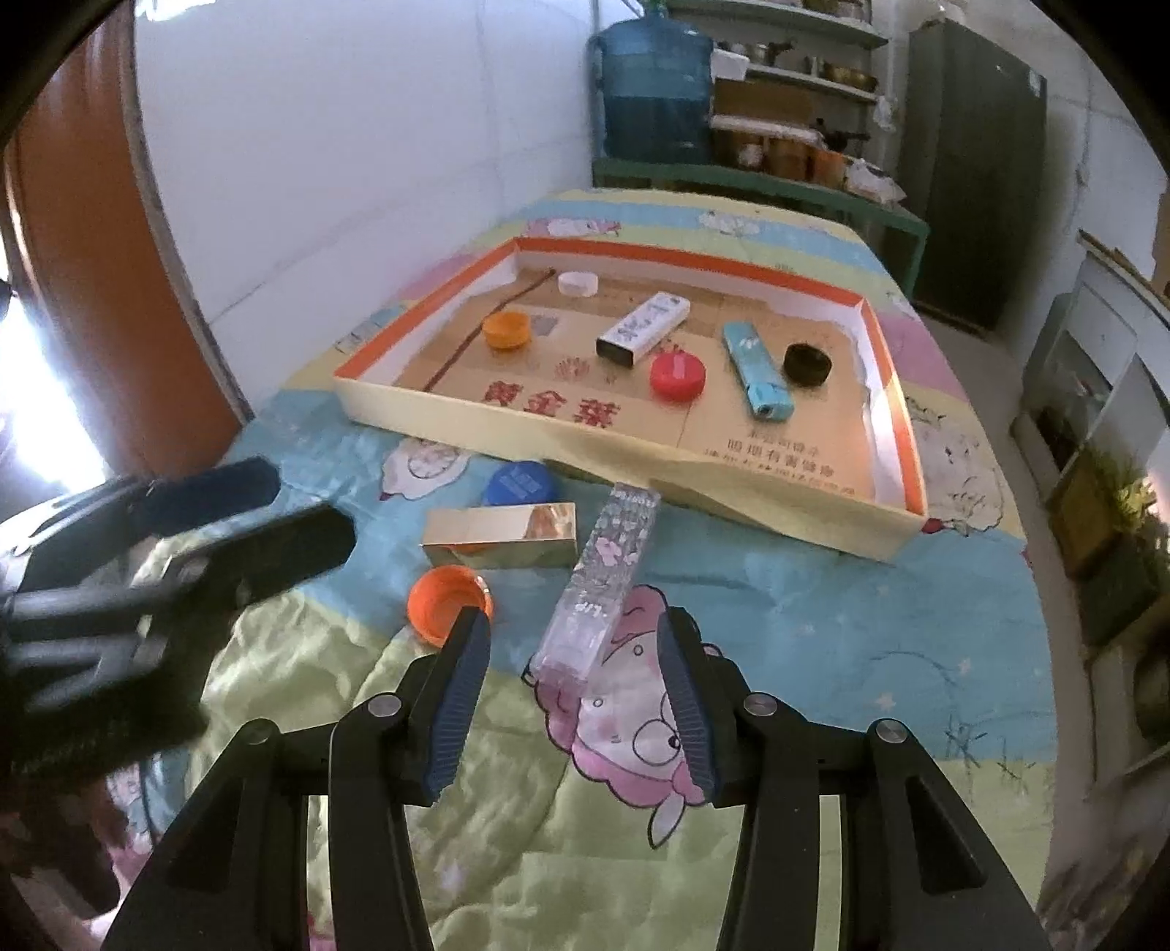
From the middle of the image, which direction, left or right, should a sideways sweep go so that it reaches the border having never met the tray at pixel (896,524)? left
To give the orange cap at pixel (447,600) more sideways clearance from the black cap at pixel (806,364), which way should the orange cap at pixel (447,600) be slid in the image, right or left? left
If a photographer sorted just the black cap at pixel (806,364) and the orange cap at pixel (447,600) into near and far layers, would the orange cap at pixel (447,600) go in the background or the foreground? the foreground
Setting something down next to the black cap at pixel (806,364) but not between the white cap at pixel (578,284) and the black cap at pixel (806,364), which side of the black cap at pixel (806,364) should it go, left or right? right
